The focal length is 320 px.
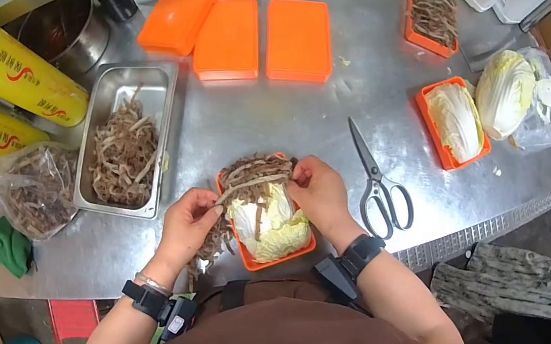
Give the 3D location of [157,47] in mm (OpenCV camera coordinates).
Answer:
(-202, -217, 495)

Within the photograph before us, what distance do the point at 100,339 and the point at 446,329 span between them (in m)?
0.41

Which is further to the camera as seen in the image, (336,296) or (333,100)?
(333,100)

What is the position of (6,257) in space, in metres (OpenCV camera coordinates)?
(-0.521, 0.175, 0.436)

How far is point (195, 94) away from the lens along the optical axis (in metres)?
0.56

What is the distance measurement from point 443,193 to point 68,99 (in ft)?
2.33

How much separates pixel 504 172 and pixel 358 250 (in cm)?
44.3

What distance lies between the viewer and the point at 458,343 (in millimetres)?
278

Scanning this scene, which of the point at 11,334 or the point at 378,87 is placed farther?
the point at 11,334

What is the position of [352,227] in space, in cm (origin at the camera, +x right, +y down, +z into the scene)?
(10.7, 7.7, 42.7)

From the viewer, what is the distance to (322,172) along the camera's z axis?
456 millimetres

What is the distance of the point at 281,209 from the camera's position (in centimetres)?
47.9

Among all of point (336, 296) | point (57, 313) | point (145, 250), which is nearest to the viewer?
point (336, 296)

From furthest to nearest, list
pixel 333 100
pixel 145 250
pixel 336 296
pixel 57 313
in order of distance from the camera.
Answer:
pixel 57 313 → pixel 333 100 → pixel 145 250 → pixel 336 296

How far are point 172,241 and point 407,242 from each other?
0.40 metres

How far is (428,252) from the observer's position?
1.33 meters

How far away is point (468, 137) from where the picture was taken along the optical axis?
1.681 ft

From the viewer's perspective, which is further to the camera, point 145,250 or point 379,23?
point 379,23

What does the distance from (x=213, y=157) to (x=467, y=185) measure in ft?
1.64

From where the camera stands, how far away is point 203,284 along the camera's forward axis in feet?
1.67

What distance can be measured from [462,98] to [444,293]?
998 millimetres

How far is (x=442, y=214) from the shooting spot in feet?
1.77

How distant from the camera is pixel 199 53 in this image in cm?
52.0
